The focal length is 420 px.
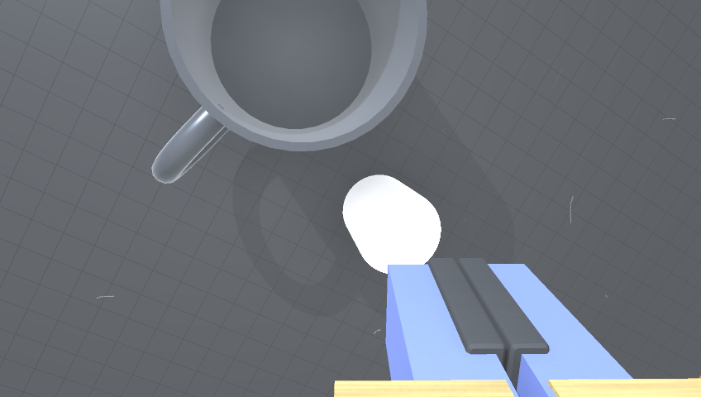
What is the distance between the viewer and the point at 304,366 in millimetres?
243

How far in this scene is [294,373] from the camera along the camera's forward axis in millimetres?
243

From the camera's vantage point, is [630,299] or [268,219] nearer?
[268,219]

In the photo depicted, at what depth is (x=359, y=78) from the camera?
8.17 inches

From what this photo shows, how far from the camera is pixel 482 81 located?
0.729ft

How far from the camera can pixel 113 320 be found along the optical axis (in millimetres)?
219

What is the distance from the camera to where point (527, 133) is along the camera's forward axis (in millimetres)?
233

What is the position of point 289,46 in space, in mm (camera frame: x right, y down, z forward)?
(-29, -73, 199)

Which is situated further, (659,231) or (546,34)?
(659,231)

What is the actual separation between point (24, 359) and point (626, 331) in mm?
356

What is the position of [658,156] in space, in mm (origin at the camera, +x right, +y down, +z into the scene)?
(185, -25, 250)

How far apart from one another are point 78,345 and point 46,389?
0.031 metres

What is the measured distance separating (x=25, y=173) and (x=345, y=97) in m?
0.157

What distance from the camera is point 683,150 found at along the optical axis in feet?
0.826

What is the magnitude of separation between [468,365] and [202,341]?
0.203m

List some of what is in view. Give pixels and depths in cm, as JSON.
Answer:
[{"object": "mug", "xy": [288, 70], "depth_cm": 20.1}, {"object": "cylinder", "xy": [390, 222], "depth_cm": 18.5}]

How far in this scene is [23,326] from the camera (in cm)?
21.2
